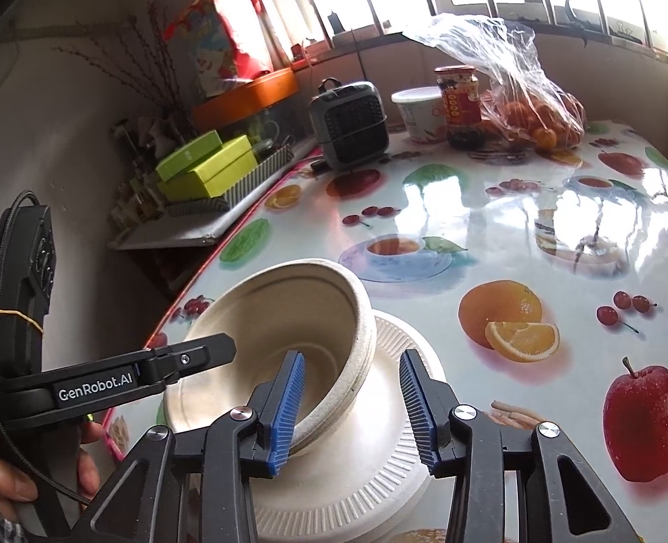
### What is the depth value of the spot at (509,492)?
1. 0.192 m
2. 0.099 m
2

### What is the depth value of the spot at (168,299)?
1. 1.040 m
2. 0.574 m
1

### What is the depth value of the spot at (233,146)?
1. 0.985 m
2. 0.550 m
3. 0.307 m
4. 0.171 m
2

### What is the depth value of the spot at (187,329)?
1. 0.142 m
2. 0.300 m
2

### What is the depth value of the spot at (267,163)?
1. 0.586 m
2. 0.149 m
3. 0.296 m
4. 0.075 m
1

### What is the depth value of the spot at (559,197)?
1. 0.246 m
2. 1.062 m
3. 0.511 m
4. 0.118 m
1

